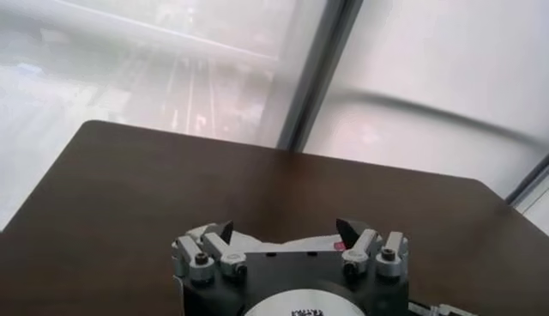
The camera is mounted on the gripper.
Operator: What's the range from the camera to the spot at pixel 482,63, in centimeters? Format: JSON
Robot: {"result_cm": 94.4}
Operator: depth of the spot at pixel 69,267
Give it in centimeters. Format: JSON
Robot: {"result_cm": 34.3}
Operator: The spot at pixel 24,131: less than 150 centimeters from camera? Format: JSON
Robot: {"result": true}
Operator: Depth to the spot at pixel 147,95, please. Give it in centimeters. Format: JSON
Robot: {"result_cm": 77.2}
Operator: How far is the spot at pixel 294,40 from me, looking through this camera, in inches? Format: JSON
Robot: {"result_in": 30.5}
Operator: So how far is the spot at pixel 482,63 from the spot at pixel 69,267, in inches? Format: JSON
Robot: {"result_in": 47.9}
